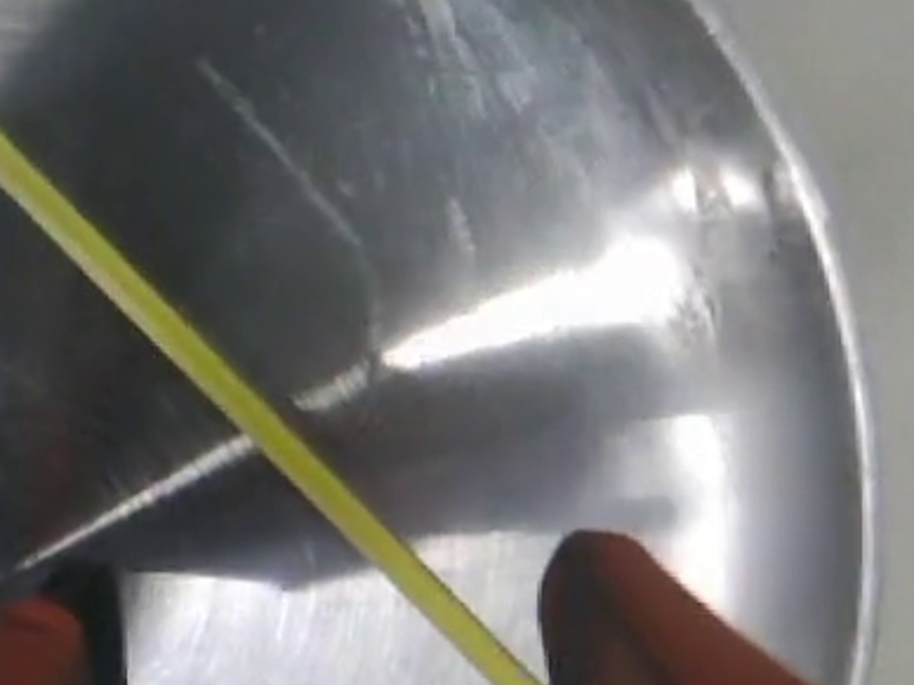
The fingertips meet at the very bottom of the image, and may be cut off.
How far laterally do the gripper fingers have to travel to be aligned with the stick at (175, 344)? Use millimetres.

25mm to the left

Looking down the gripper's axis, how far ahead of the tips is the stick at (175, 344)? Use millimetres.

62mm

